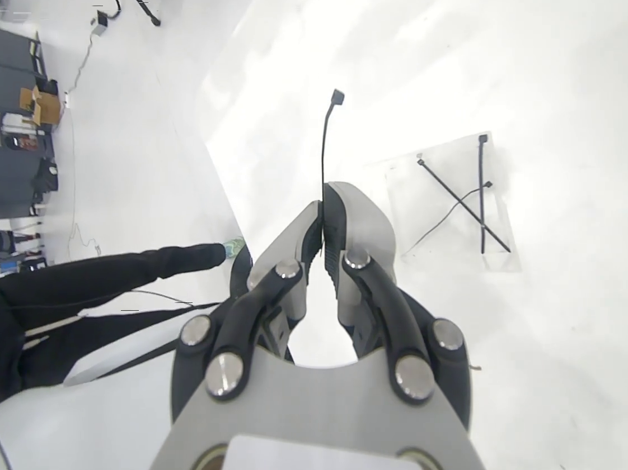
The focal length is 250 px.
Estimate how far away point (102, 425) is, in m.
0.25
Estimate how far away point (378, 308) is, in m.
0.07
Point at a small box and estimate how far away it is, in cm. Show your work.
Position in the image: (45, 105)
Edges: (40, 91), (40, 124)
Size in pixels = 124 - 91 = 33 px
Real size ≈ 41.5 cm
Depth = focal length · real size / size in pixels = 250 · 41.5 / 33 = 314.4 cm
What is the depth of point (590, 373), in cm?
16.6
